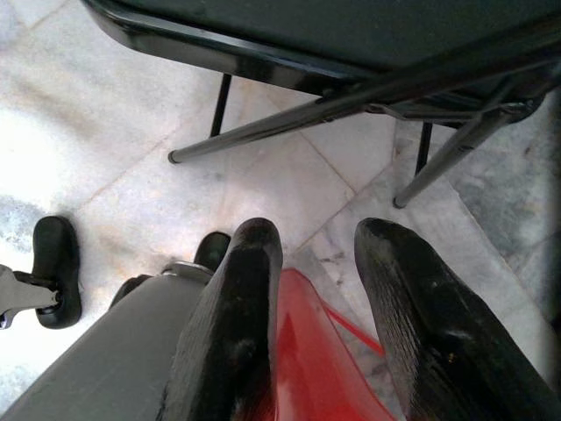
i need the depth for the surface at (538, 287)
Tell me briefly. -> The surface at (538, 287) is at a depth of 70.6 cm.
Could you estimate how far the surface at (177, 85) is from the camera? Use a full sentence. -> Seen from the camera, the surface at (177, 85) lies at a depth of 66.4 cm.
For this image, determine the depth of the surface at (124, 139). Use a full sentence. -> Seen from the camera, the surface at (124, 139) lies at a depth of 65.4 cm.
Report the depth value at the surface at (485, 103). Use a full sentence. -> The camera is separated from the surface at (485, 103) by 24.1 cm.
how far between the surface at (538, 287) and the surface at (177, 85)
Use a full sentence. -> The distance separating the surface at (538, 287) and the surface at (177, 85) is roughly 81.4 cm.
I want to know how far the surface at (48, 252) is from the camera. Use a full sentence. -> The surface at (48, 252) lies at roughly 60.7 cm from the camera.
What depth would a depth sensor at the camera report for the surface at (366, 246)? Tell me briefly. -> The depth at the surface at (366, 246) is 9.4 cm.
